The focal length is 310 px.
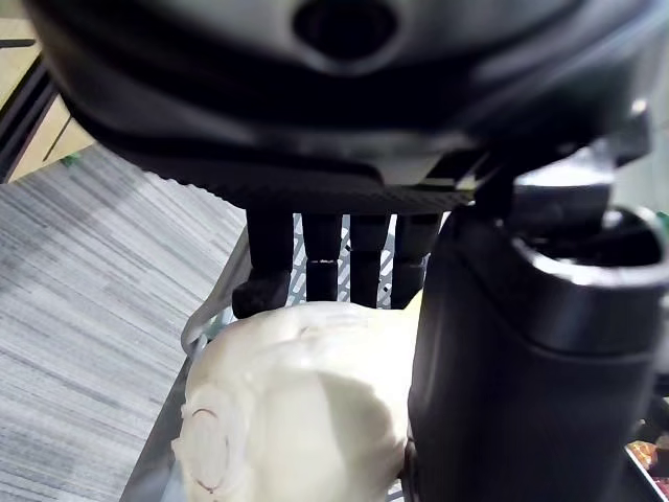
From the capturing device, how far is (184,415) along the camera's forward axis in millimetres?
91

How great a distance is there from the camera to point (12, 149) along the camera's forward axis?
651 millimetres

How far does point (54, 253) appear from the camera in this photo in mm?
764

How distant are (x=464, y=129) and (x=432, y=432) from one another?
2.37 inches

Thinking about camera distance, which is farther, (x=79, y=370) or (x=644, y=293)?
(x=79, y=370)

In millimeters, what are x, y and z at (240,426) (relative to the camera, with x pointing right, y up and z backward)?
(-28, -42, -84)

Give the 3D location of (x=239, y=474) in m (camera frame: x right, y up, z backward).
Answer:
(-0.028, -0.053, -0.081)

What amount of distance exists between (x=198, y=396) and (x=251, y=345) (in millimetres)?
20

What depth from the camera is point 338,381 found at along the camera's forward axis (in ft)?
0.285

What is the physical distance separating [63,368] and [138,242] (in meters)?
0.447

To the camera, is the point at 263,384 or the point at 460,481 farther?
the point at 263,384

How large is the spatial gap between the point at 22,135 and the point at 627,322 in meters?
0.986

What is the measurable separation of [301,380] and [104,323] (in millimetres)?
920

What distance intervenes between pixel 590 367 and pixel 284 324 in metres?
0.077

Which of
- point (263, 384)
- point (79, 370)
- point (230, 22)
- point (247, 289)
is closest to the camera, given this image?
point (230, 22)

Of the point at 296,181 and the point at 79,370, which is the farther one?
the point at 79,370

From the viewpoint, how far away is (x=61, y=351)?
678 mm

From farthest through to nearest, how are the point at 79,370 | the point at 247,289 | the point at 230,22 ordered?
the point at 79,370 → the point at 247,289 → the point at 230,22

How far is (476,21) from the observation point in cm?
3.7

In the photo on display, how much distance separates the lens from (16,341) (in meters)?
0.622

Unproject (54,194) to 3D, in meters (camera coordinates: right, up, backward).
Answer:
(-0.794, 0.202, -0.839)

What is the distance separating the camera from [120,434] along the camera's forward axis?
0.695 m

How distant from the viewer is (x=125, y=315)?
2.748 ft
